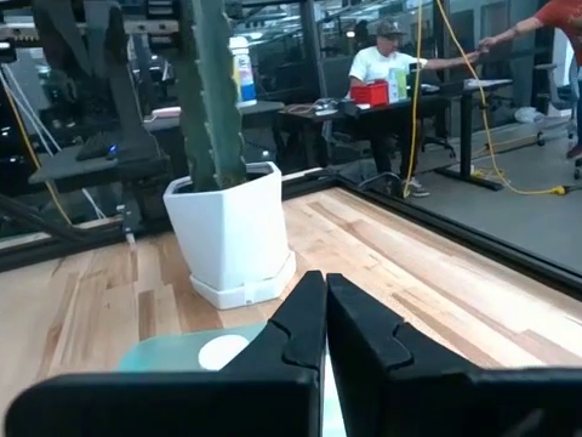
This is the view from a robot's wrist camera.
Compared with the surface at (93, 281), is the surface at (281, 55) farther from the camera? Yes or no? Yes
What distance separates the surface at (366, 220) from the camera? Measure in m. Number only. 0.63
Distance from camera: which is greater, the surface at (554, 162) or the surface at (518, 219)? surface at (554, 162)
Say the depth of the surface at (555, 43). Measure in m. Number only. 4.10
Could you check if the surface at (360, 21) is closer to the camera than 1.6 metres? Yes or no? No
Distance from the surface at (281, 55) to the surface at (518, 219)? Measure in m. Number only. 2.33
